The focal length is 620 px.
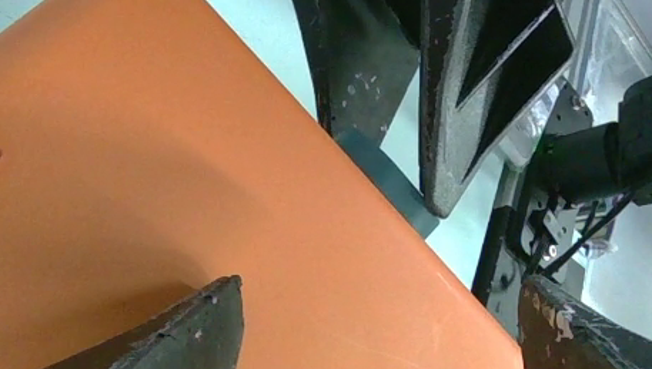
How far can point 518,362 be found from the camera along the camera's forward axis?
21.2 centimetres

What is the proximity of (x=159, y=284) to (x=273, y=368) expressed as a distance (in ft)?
0.12

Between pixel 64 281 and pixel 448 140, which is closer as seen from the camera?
pixel 64 281

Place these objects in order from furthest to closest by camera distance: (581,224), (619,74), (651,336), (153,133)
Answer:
(619,74) > (651,336) > (581,224) > (153,133)

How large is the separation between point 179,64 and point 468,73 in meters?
0.09

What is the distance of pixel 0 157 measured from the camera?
128mm

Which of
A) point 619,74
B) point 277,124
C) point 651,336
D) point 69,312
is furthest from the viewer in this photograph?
point 619,74

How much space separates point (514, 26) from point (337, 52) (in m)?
0.06

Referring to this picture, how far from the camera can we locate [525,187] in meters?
0.50

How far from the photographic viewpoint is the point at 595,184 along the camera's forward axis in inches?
19.23

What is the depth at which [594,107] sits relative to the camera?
60.8cm

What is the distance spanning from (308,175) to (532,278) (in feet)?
0.22

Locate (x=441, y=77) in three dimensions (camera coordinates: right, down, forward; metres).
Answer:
(0.036, -0.032, 0.186)

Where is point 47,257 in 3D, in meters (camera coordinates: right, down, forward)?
(-0.056, 0.015, 0.129)

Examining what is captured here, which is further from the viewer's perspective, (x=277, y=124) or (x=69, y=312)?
(x=277, y=124)

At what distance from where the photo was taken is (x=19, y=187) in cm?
12.9

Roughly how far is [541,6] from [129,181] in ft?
0.47

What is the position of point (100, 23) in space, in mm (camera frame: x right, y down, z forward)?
(-51, -37, 147)

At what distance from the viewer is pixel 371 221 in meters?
0.19

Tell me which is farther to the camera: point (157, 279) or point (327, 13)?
point (327, 13)

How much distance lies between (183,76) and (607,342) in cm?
11.5

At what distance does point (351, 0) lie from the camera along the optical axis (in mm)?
225

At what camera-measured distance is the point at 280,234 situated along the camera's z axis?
0.17m
